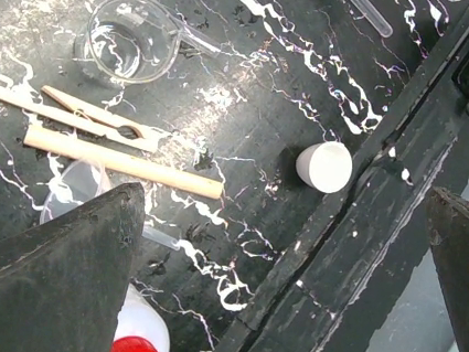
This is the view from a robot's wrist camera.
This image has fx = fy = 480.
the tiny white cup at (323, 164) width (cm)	5.0
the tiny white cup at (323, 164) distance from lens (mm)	419
